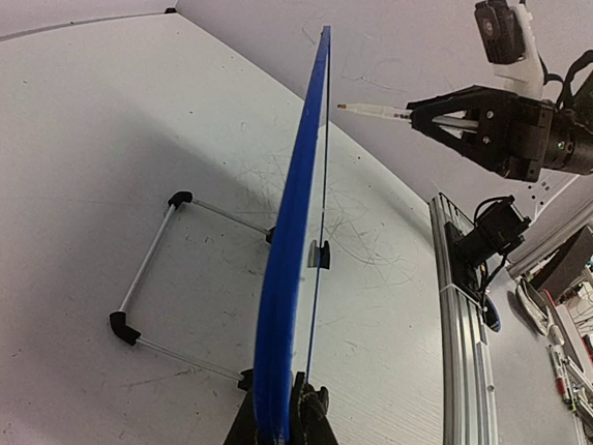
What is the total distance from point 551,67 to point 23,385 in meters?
0.897

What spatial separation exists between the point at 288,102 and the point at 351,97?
15.3 cm

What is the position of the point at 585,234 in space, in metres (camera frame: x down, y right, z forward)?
(0.052, 1.179, 1.105)

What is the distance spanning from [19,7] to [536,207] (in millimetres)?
851

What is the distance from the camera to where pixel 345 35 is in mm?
641

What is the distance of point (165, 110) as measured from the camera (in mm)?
402

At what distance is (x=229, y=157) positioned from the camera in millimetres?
415

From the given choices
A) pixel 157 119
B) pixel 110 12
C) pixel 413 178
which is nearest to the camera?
pixel 157 119

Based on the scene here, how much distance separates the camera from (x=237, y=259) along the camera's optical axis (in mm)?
322

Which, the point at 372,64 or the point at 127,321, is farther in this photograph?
the point at 372,64

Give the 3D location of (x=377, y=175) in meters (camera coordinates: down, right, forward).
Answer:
(-0.090, 0.155, 0.662)

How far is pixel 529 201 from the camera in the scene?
0.515 metres

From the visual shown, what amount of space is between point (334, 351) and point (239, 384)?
0.358 ft

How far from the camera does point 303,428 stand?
7.0 centimetres

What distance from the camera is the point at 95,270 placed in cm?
22.9

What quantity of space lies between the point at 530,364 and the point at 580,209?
15.13 inches

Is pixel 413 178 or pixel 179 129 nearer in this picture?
pixel 179 129

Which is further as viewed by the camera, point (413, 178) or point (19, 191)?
point (413, 178)

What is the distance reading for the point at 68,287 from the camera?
20.8 centimetres

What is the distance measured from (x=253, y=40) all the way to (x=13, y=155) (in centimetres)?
58.8

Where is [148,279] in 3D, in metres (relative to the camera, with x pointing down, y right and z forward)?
(0.045, -0.114, 0.253)

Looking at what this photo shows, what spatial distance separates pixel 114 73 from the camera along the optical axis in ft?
1.271

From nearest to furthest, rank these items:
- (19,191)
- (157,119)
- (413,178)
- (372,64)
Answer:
(19,191)
(157,119)
(372,64)
(413,178)
